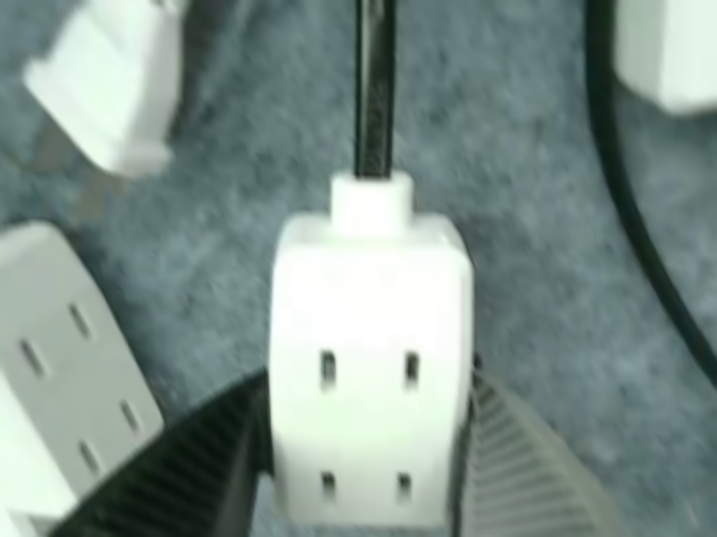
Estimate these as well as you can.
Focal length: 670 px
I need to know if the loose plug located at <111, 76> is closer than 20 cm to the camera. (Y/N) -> Y.
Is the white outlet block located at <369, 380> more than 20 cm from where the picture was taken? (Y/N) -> N.
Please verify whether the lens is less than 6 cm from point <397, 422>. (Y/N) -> N.
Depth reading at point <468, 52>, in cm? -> Roughly 11.3 cm.
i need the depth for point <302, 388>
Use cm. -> Roughly 10.3 cm.
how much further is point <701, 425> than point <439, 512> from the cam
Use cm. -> Roughly 3.8 cm.
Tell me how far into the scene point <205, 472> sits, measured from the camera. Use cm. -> Roughly 9.5 cm.
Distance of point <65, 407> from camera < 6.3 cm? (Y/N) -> N.
